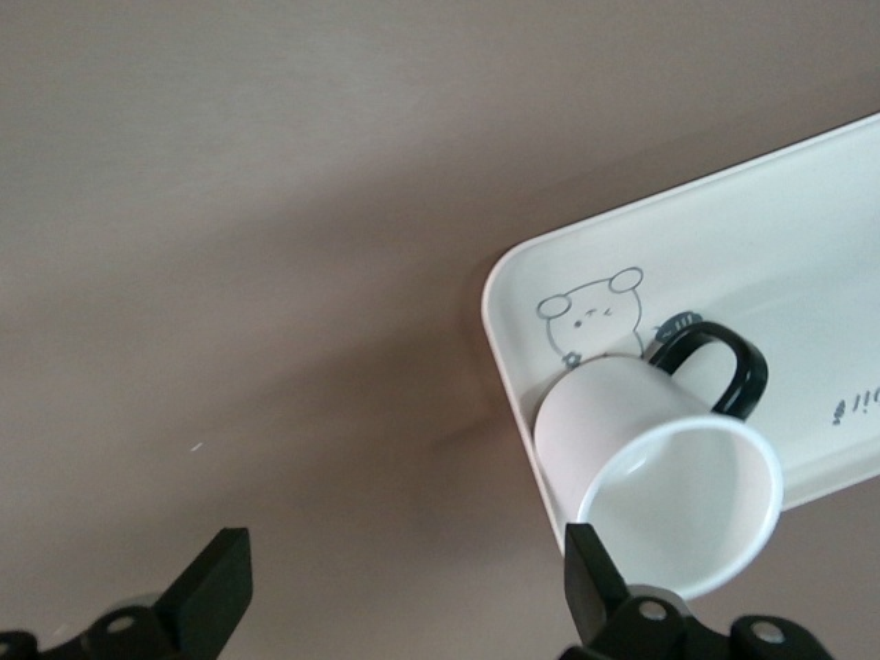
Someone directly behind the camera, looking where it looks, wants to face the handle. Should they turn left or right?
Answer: right
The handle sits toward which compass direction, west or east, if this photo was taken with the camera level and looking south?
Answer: west
